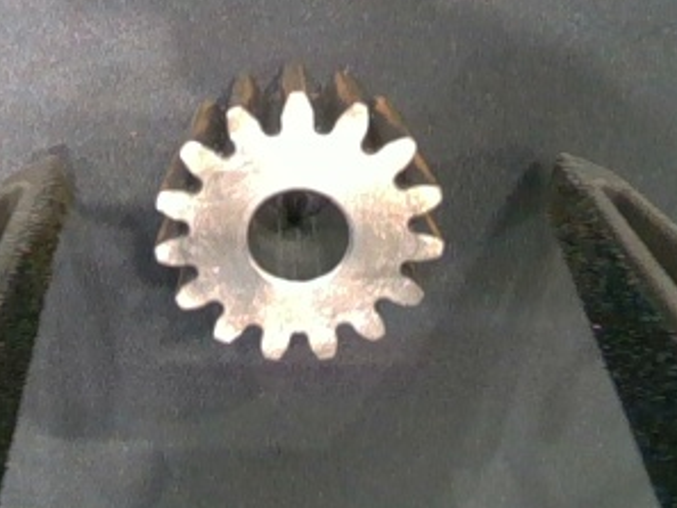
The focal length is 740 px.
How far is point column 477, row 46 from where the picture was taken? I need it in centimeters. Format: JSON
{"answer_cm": 12.3}
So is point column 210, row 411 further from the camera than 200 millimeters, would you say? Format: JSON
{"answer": false}
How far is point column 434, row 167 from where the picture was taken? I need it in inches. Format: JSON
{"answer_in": 5.2}
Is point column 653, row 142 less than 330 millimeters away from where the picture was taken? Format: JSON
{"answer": true}
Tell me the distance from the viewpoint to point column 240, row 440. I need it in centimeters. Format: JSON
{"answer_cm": 15.4}
